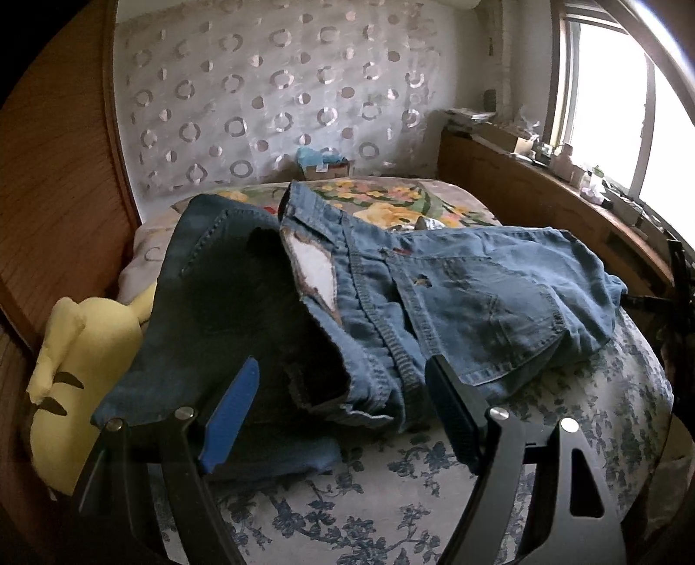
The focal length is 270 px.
<question>Which of the surface at (501, 301) and the surface at (554, 180) is at the front, depth-wise?</question>
<answer>the surface at (501, 301)</answer>
<question>depth from camera for the surface at (430, 127)
Give it in m.</question>
<answer>1.698 metres</answer>
<question>The surface at (430, 127) and the surface at (404, 121): distance, in m?</question>
<answer>0.235 metres</answer>
<question>Which is the closer of the two, the surface at (427, 475) or the surface at (404, 121)?</question>
<answer>the surface at (427, 475)</answer>
<question>Let me know the depth of the surface at (449, 120). Give it in m.</question>
<answer>1.669 metres</answer>
<question>Please tell me the depth of the surface at (121, 259) as seen from the camera. Give it in m.</question>
<answer>0.701 metres</answer>
<question>Judging from the image, how far is the surface at (449, 120) from the surface at (427, 475), in m?</question>
<answer>2.269 metres</answer>
